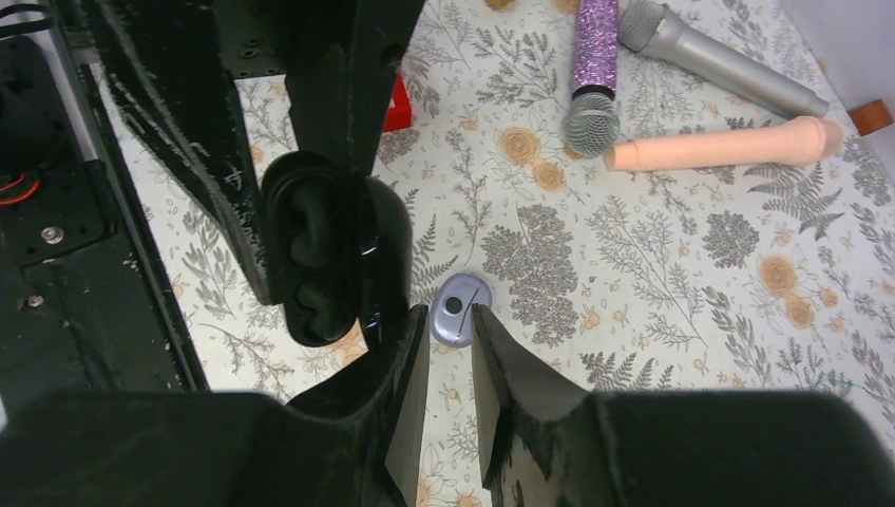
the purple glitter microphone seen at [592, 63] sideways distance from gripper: 5.2 in to the right
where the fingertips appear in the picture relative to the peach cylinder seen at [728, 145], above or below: below
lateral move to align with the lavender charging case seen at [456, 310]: 0.2 in to the right
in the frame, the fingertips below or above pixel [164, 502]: above
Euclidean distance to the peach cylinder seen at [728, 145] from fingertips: 16.2 in
